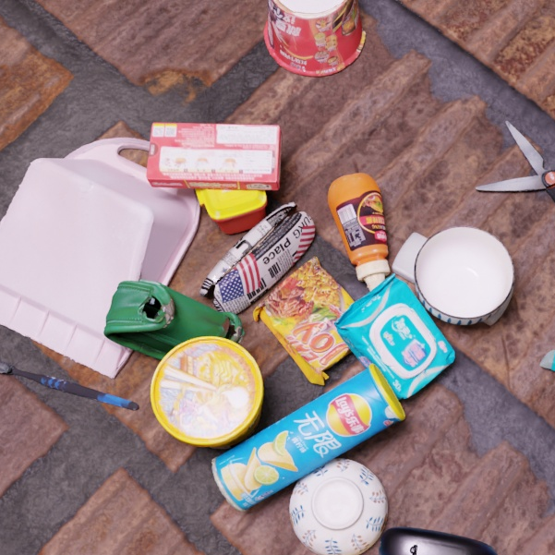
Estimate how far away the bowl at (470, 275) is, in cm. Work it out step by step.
Edges: (415, 275), (514, 275)
Real span across the line of sight ≈ 11.8 cm
Span in the image = 514 - 415 = 99 px
Focal length ≈ 850 px
Distance from the camera = focal length · real span / span in the image = 850 · 11.8 / 99 = 101.3 cm
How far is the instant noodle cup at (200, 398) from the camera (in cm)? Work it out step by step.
Edges: (150, 391), (263, 391)
Real span across the line of sight ≈ 12.7 cm
Span in the image = 263 - 150 = 113 px
Distance from the camera = focal length · real span / span in the image = 850 · 12.7 / 113 = 95.5 cm
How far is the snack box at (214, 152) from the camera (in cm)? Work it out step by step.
Edges: (149, 154), (280, 157)
Real span across the line of sight ≈ 15.5 cm
Span in the image = √((280 - 149)² + (157 - 154)²) = 131 px
Distance from the camera = focal length · real span / span in the image = 850 · 15.5 / 131 = 100.6 cm
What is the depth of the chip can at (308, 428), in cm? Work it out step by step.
Edges: (219, 491), (392, 389)
Real span across the line of sight ≈ 22.2 cm
Span in the image = √((392 - 219)² + (491 - 389)²) = 201 px
Distance from the camera = focal length · real span / span in the image = 850 · 22.2 / 201 = 93.9 cm
